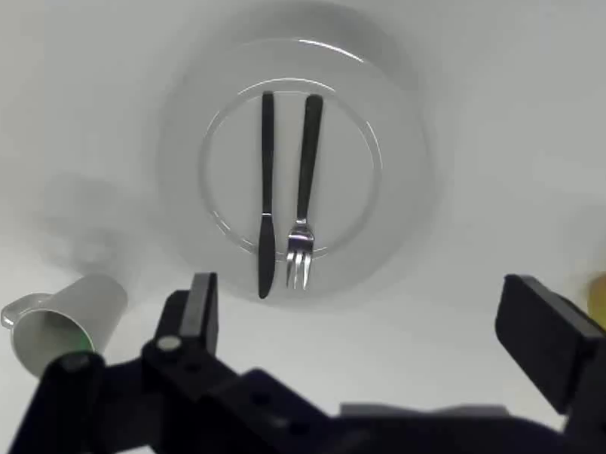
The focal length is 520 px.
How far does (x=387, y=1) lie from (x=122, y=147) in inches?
11.33

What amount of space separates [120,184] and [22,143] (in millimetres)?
113

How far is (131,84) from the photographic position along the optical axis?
493 millimetres

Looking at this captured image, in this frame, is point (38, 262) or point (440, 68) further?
point (38, 262)

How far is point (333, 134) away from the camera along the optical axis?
1.604 feet

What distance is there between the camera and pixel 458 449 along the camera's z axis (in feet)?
0.263

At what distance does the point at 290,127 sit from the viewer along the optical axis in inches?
19.29

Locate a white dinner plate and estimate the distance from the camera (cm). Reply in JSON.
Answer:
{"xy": [349, 172], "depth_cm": 49.9}

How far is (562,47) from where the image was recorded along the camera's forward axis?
0.461 metres

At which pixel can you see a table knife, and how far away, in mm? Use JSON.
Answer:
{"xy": [267, 192], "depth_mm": 506}

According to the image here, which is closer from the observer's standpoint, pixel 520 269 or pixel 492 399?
pixel 520 269

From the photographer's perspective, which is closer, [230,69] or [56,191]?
[230,69]

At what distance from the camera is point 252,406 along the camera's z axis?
0.289 feet

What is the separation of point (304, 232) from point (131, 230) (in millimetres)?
188

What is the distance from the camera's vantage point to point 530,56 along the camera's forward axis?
1.523 ft

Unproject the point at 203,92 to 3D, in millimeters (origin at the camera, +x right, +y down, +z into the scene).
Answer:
(-93, -126, 473)

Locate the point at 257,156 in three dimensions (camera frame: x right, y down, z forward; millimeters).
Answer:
(-45, -69, 502)

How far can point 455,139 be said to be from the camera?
492mm

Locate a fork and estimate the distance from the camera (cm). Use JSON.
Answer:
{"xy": [307, 177], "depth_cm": 49.8}

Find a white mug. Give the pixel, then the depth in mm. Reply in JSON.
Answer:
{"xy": [93, 305], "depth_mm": 499}

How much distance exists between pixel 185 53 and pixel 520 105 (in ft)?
1.009
